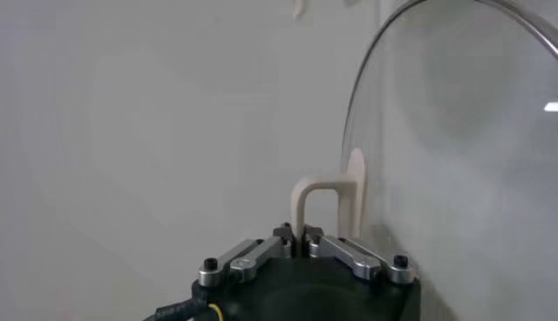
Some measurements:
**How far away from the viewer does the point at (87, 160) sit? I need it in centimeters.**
62.4 centimeters.

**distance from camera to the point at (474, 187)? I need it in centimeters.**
31.6 centimeters.

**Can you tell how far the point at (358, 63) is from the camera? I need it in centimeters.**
58.6 centimeters.

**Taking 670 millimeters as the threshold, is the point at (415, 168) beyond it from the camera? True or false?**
False.

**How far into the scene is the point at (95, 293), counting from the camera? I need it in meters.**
0.697 meters.

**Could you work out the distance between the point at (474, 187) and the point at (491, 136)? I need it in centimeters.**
6.2 centimeters.

